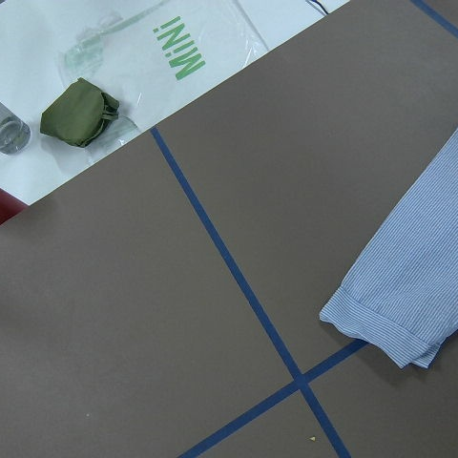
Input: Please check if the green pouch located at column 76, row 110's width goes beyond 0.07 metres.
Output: Yep
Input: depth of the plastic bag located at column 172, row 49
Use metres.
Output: About 0.820 metres
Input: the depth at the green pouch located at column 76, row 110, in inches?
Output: About 29.7 inches
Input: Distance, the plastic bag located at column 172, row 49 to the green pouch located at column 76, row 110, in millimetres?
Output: About 208 millimetres
